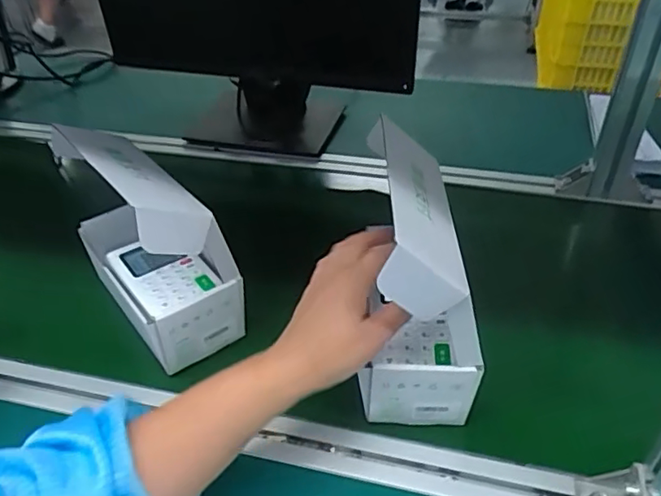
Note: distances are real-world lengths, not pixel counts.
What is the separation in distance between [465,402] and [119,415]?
26.6 centimetres

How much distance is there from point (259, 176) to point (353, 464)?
1.668 feet

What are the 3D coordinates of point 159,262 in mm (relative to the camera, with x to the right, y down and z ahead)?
(-172, 14, 585)

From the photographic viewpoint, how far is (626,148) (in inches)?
27.71

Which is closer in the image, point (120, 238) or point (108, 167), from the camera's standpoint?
point (108, 167)

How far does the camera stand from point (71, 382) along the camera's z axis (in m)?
0.558

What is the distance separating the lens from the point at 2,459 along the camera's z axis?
0.381 metres

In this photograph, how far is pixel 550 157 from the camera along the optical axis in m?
1.091

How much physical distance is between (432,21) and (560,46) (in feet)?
4.480

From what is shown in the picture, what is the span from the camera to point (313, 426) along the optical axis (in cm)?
50.3

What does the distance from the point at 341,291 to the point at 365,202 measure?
34.7 cm

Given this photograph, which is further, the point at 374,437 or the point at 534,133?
the point at 534,133

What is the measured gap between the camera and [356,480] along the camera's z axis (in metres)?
0.464

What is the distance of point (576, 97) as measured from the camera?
96.5 cm

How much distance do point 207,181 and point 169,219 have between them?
16.69 inches

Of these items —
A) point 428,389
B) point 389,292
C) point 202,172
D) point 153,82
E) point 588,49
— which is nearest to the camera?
point 389,292

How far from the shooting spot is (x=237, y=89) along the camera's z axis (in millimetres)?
979

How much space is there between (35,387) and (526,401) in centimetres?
51.1

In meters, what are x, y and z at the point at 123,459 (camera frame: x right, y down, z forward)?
(-0.133, 0.135, 0.372)

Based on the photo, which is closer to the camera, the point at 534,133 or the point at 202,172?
the point at 202,172

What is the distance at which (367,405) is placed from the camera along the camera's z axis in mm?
486

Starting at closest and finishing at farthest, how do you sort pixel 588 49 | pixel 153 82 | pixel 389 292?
pixel 389 292
pixel 153 82
pixel 588 49

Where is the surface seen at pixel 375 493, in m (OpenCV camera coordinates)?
(0.035, 0.192, 0.453)
